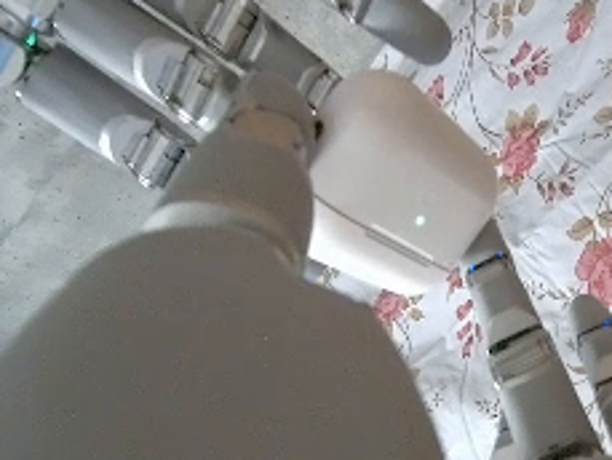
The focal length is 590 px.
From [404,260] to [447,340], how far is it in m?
0.550

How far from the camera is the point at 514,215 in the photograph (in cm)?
64.4

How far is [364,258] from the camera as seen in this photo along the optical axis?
153mm

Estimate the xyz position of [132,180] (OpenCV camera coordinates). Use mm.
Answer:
(-256, -65, 1096)

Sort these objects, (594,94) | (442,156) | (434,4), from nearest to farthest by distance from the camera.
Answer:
1. (442,156)
2. (594,94)
3. (434,4)

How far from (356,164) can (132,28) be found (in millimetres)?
79

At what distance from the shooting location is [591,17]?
0.629 metres

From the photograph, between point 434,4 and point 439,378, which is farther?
point 434,4

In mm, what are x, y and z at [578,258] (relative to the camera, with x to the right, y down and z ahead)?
(277, 23, 567)

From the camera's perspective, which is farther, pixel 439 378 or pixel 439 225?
pixel 439 378

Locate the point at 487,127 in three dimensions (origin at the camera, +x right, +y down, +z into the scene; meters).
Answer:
(0.219, -0.117, 0.712)

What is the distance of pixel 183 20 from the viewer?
0.625 feet

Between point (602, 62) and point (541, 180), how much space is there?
0.436 ft

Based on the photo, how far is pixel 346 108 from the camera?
0.466ft

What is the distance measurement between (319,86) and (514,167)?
1.743 ft

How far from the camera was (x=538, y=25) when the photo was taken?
0.685 meters

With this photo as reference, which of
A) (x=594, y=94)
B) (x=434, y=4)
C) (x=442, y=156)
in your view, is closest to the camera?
(x=442, y=156)

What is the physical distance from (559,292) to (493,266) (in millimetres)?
479

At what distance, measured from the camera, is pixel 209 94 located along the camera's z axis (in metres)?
0.187

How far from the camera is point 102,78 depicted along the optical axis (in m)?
0.201

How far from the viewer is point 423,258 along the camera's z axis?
15.3 cm

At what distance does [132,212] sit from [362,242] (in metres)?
1.029
